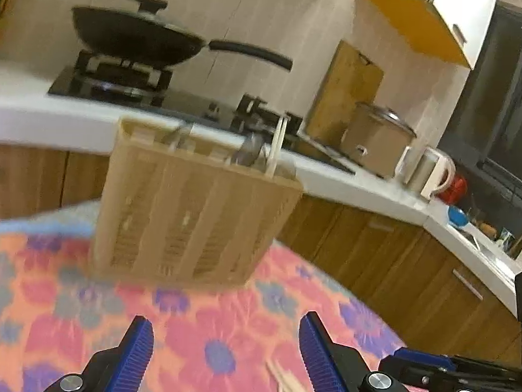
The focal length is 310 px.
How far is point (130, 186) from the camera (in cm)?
24.7
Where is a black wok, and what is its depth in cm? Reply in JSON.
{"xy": [140, 37], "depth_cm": 48.8}
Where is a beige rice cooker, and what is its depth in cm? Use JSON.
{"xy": [375, 141], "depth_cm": 101.7}
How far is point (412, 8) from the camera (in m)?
0.788
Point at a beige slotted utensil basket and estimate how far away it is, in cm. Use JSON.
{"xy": [186, 217], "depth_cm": 28.1}
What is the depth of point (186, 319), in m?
0.301
